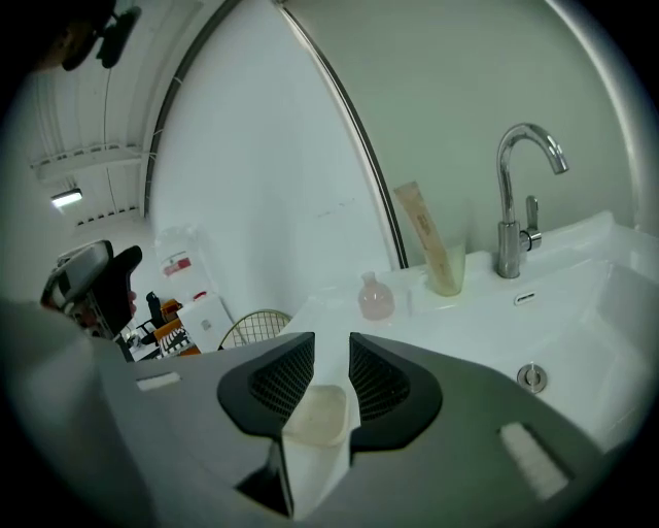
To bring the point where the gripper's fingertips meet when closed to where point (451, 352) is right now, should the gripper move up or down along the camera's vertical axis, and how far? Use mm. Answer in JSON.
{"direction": "down", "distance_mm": 87}

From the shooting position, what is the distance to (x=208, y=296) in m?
0.81

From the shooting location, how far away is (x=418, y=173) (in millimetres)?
405

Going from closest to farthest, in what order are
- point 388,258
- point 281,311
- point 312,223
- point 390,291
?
point 390,291, point 388,258, point 312,223, point 281,311

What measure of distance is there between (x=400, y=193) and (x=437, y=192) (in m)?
0.30

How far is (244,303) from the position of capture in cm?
73.9

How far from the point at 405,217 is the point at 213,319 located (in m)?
1.12

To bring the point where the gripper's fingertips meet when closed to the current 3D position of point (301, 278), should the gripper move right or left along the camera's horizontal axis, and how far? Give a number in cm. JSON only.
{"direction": "left", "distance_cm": 9.3}

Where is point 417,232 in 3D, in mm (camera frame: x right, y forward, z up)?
(149, 247, 47)

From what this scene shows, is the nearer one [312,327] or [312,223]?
[312,327]

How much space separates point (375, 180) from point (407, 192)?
8.94 inches

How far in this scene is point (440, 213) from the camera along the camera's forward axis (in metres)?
0.42

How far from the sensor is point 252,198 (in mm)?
499

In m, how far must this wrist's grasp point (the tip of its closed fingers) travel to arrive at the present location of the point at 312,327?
0.28

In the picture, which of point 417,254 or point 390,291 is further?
point 417,254

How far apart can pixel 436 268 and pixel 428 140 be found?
40.7 cm

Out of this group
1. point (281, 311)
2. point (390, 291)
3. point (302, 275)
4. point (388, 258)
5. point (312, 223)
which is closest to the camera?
point (390, 291)

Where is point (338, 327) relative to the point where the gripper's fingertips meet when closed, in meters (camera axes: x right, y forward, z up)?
(0.022, 0.221, -0.096)

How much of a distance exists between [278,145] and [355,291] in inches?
18.93

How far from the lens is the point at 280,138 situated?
384mm

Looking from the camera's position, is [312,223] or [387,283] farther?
[312,223]

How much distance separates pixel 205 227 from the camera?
72.6 centimetres

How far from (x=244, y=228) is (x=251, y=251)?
9.5 centimetres

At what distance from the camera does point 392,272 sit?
1.195 ft

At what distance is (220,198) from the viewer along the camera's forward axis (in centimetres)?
58.9

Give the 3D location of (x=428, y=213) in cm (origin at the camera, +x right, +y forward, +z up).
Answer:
(14.9, 21.0, 7.0)

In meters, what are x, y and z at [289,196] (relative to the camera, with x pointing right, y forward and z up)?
(-0.122, 0.432, 0.187)
